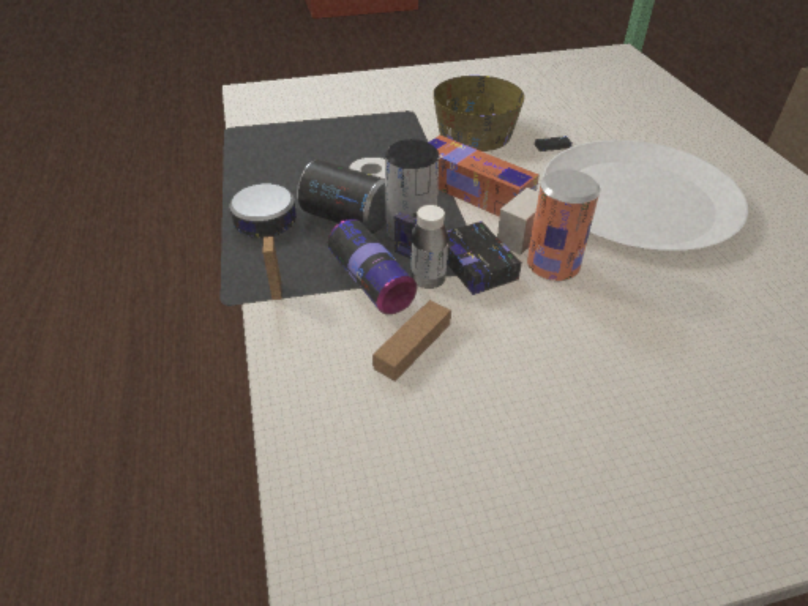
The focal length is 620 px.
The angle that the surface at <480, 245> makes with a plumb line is 90°.
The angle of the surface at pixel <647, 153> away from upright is 61°.
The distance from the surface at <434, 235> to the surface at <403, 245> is 4 inches.
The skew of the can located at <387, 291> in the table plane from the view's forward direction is 31°.
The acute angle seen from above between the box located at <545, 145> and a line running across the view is 12°.
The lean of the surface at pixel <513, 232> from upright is 0°.
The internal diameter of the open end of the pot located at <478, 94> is 6 inches.
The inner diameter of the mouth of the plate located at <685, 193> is 11 inches.
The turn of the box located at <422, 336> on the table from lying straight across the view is 53°.
